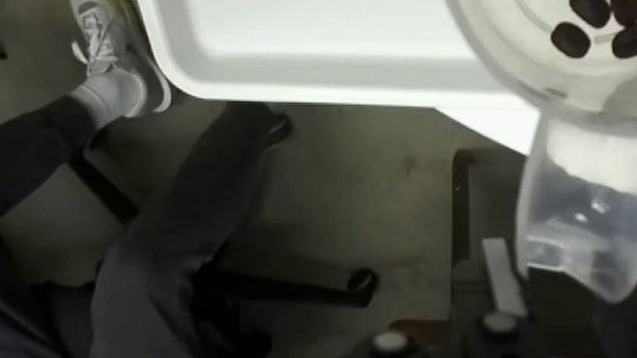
Measure how far point (82, 188) and point (30, 65) are from each other. [m]
=> Approximately 0.31 m
From this vantage point, how far off is point (206, 69) in m?
=> Approximately 0.50 m
how far between point (16, 6) and point (145, 191)
[m]
=> Approximately 0.46 m
How far off is point (16, 6) from whoever took this picture in m?
=> Approximately 1.58 m
Would you say point (117, 293) or point (30, 65) is farther from the camera?
=> Point (30, 65)
